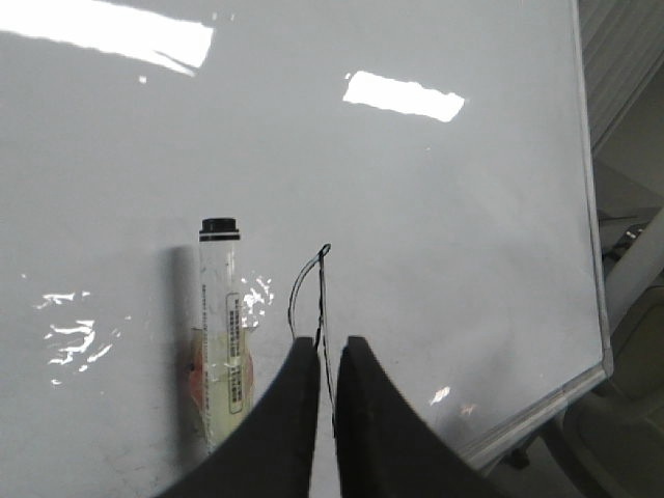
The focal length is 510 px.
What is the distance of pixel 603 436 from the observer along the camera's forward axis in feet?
3.669

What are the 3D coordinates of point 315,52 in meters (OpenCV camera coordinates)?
(-0.009, -0.096, 0.280)

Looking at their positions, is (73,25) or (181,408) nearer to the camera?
(73,25)

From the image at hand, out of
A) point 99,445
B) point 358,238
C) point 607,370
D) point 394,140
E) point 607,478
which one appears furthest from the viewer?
point 607,478

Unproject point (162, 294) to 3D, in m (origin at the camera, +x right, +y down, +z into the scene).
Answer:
(-0.068, 0.026, 0.205)

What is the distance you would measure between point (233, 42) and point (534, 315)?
0.358 metres

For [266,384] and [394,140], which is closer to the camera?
[266,384]

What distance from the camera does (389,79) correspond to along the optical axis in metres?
0.328

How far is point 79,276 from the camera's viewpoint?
0.600 feet

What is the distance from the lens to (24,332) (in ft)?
0.555

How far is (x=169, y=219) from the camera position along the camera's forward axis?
21.0 cm

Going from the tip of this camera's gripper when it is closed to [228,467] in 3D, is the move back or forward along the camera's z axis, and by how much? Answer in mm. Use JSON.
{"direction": "back", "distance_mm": 50}

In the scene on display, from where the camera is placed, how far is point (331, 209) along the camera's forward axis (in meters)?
0.281

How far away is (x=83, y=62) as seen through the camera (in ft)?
0.617

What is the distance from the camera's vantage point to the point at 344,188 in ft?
0.950

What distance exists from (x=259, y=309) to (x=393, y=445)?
6.78 inches

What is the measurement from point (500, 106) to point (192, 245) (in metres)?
0.323

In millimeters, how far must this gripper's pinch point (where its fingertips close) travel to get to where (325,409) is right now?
162

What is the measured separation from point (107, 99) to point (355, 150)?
0.144 metres

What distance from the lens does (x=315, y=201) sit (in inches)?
10.70

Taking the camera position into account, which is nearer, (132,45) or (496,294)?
(132,45)

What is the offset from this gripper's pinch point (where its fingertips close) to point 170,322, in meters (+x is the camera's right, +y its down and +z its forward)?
(-0.065, 0.005, 0.090)

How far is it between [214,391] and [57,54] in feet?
0.439

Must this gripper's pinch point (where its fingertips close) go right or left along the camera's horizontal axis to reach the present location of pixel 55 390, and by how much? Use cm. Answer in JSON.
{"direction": "left", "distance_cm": 9.3}

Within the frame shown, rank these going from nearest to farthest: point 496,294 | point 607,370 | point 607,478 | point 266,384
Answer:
point 266,384 < point 496,294 < point 607,370 < point 607,478

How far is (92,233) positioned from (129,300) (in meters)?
0.028

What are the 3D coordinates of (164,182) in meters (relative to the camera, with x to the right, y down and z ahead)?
(-0.068, -0.019, 0.209)
